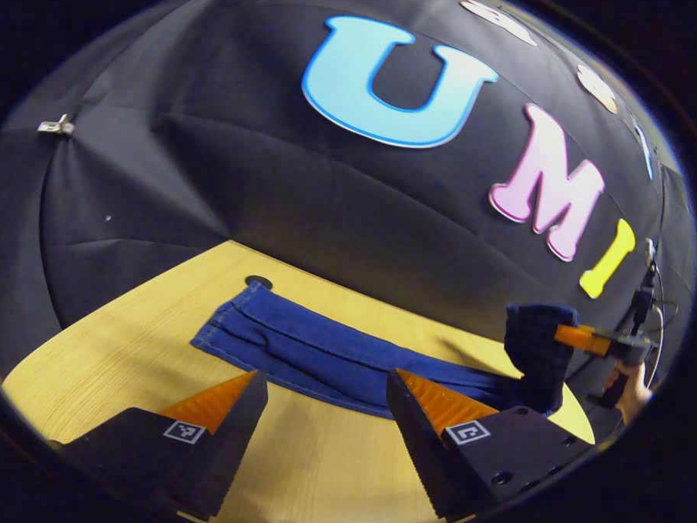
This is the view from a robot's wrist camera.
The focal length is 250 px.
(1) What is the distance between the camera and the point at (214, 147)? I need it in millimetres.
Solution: Looks like 395mm.
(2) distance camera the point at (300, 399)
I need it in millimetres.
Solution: Approximately 237mm.
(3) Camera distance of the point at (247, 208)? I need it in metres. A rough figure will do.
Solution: 0.48m.
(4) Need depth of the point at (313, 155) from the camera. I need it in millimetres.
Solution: 399mm.
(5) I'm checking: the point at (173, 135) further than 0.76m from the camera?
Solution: No
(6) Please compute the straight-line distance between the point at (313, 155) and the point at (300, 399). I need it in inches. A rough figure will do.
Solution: That's roughly 17in.
